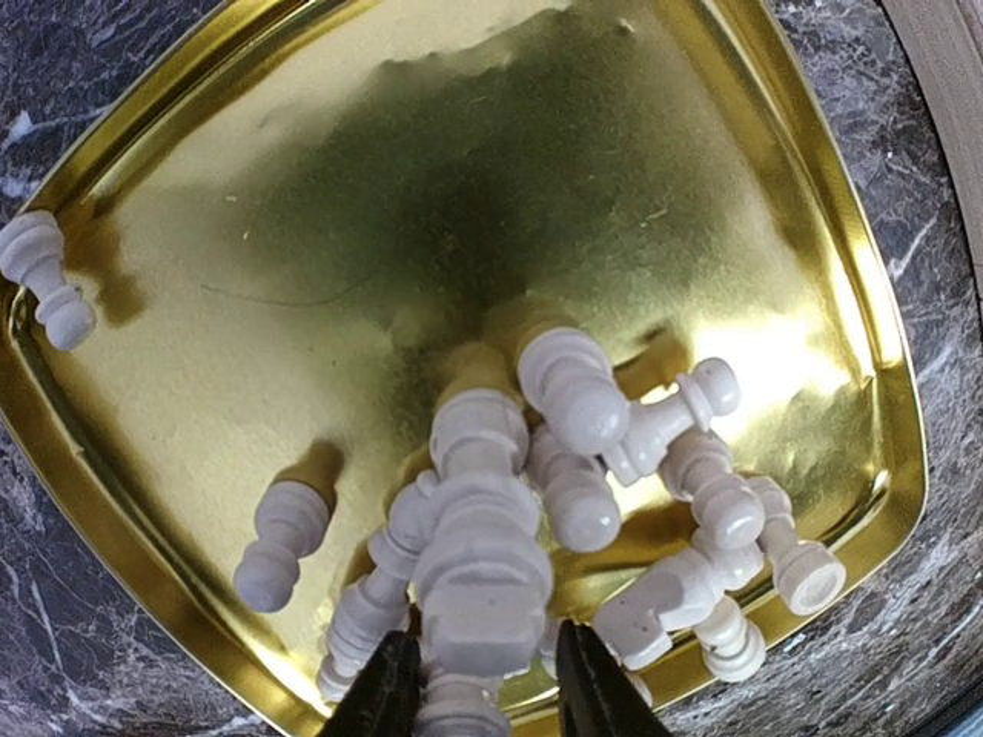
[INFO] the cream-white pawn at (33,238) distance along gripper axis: 0.018 meters.
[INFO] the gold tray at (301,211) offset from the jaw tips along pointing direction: 0.030 meters.
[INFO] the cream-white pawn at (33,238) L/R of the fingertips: Left.
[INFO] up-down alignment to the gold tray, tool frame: Up 0.077 meters.
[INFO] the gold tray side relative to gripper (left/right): Left.
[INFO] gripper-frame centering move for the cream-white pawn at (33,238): Left 0.092 meters; up 0.080 meters.
